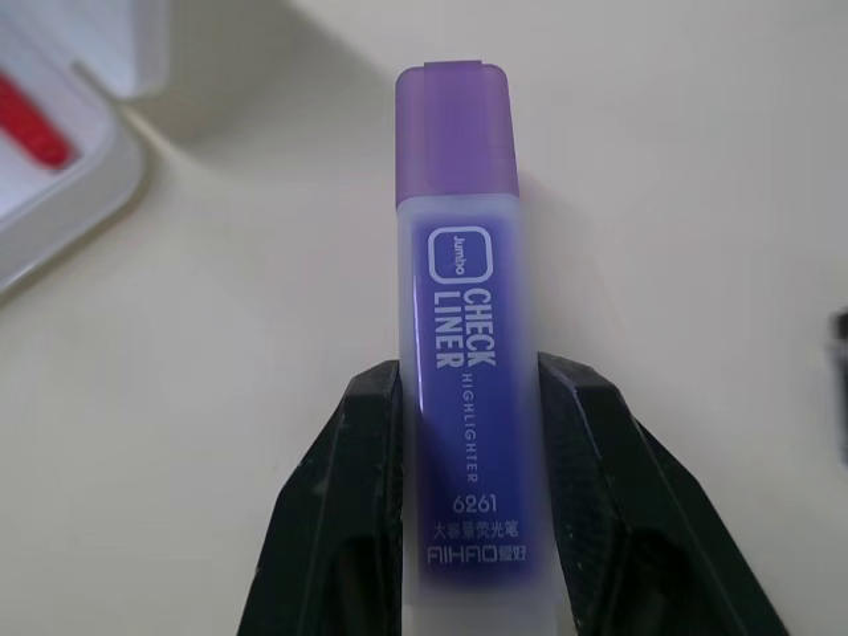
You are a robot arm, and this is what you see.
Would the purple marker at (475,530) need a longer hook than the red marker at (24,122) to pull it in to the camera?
No
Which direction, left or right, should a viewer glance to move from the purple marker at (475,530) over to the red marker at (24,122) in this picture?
Left
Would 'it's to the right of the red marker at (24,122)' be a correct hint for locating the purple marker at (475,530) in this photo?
Yes
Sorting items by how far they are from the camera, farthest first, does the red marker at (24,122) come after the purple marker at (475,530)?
No
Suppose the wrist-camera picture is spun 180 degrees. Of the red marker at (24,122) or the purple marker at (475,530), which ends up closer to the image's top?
The purple marker
